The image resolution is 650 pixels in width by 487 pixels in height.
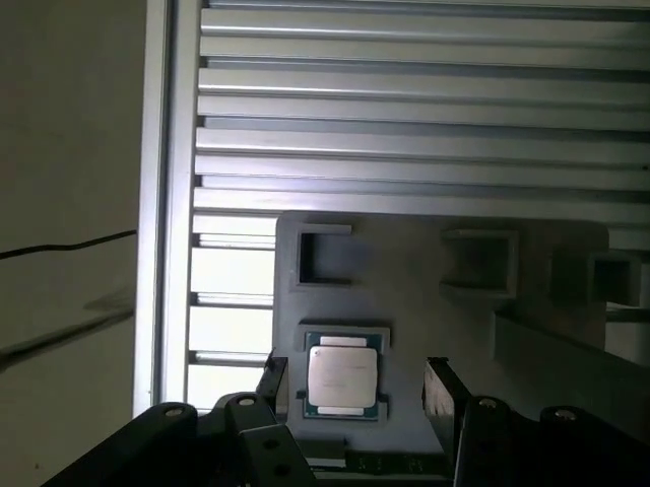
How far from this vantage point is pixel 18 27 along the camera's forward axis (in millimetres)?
1070

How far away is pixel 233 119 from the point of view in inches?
10.54

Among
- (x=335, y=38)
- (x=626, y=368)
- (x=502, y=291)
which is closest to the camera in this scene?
(x=626, y=368)

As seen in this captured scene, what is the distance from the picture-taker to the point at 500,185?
0.869ft

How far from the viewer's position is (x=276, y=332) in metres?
0.26

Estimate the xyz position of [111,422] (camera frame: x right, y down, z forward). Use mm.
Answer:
(-587, 477, 1087)

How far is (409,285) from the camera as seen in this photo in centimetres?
26.1

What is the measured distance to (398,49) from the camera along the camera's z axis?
0.867 ft

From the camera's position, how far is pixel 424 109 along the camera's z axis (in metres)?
0.27

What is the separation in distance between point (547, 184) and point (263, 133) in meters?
0.19

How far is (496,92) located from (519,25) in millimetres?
47

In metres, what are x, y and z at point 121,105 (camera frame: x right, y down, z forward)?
(-0.546, -0.384, 1.063)

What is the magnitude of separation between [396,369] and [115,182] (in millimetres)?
1042

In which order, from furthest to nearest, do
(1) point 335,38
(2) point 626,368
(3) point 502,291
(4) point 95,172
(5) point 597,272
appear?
1. (4) point 95,172
2. (1) point 335,38
3. (5) point 597,272
4. (3) point 502,291
5. (2) point 626,368

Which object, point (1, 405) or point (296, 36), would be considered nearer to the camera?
point (296, 36)

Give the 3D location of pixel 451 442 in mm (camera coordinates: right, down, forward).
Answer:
(35, 55, 112)

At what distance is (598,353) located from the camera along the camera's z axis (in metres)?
0.16

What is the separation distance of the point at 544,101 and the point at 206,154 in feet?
0.74

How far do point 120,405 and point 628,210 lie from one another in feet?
3.96

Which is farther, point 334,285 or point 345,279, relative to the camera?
point 345,279

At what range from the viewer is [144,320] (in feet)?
0.88

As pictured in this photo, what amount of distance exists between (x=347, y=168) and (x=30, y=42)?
124.4 centimetres

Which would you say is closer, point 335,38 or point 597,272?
point 597,272
